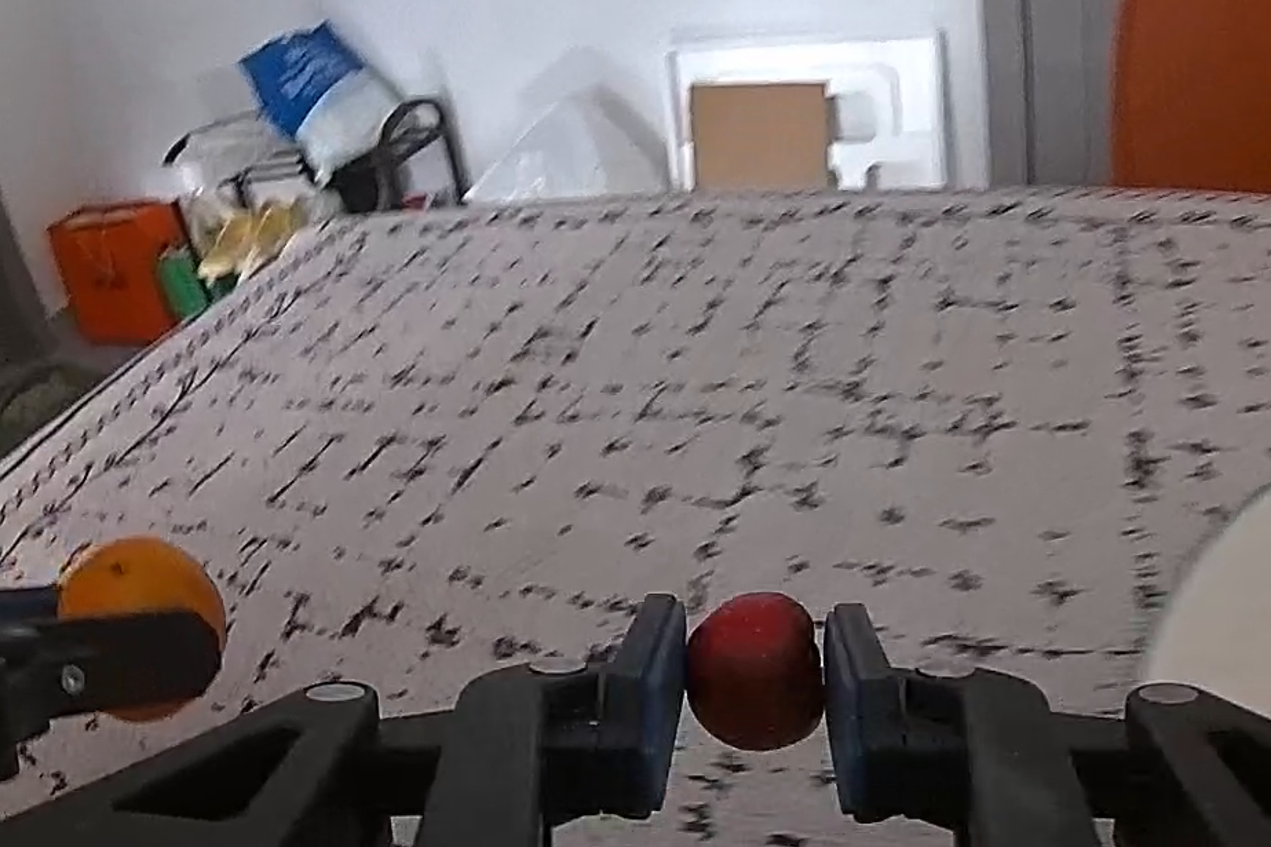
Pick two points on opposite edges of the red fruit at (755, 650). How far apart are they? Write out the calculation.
True size ≈ 1.9 cm
Edges: (755, 594), (755, 751)
Size in the image = 751 - 594 = 157 px
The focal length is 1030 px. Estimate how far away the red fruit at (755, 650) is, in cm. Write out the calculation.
Depth = focal length * true size / size in the image = 1030 * 1.9 / 157 = 12.5 cm
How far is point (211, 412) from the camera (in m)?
0.38
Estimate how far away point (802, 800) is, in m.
0.20
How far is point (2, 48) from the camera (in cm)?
200.5
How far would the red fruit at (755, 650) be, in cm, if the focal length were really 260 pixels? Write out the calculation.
Depth = focal length * true size / size in the image = 260 * 1.9 / 157 = 3.1 cm
